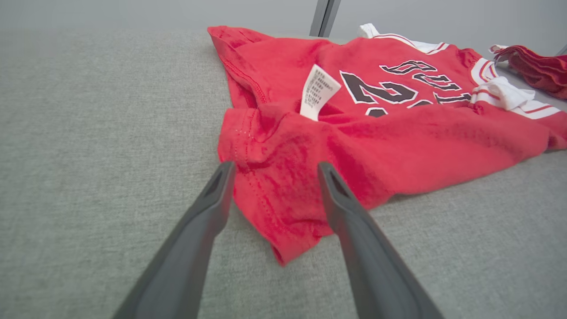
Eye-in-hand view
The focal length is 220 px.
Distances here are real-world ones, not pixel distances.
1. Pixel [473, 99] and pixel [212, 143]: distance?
The distance is about 262 millimeters.
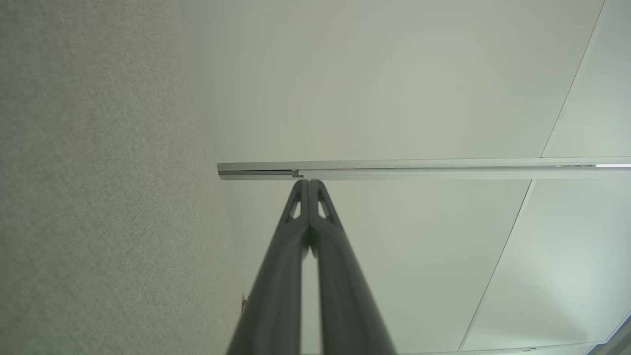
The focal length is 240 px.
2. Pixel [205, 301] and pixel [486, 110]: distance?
The distance is about 830 millimeters.
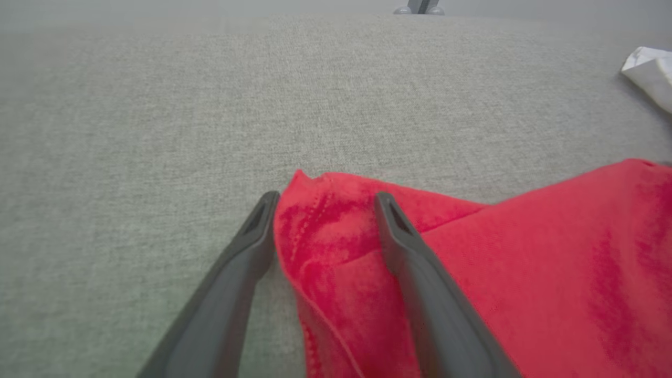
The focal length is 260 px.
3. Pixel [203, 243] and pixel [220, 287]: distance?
The distance is about 42 millimeters.
